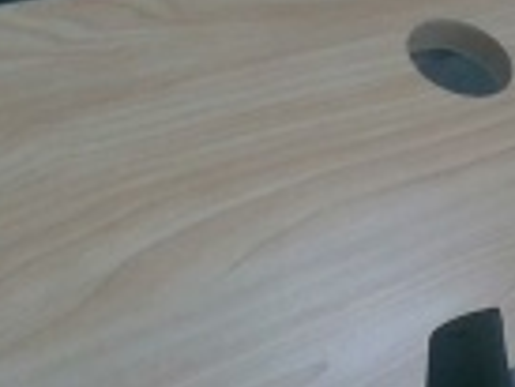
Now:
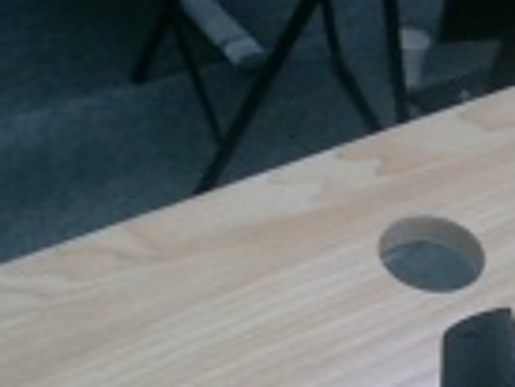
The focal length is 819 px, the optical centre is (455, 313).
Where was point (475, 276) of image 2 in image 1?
[502, 86]
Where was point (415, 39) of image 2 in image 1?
out of view
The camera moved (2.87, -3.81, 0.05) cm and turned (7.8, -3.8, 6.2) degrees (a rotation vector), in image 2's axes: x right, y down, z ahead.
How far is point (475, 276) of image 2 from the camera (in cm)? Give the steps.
In image 1: (502, 86)
Lens distortion: small
Without the rotation = (502, 86) rotated by (-7.8, 3.8, -6.2) degrees = (536, 195)
Disparity in y = 195 - 276 = -81 px
Pixels from centre = 195 - 313 = -118 px
Depth = (focal length · move down - pixels from centre · move ahead) / disparity = (819 · (-3.81) - (-118) · 0.05) / (-81) = (-3120.39 - (-5.9)) / (-81) = -3114.49 / (-81) = 38.5 cm
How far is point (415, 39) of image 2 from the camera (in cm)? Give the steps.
In image 1: out of view, so can't triangulate
Depth by eye ≈ 162.4 cm
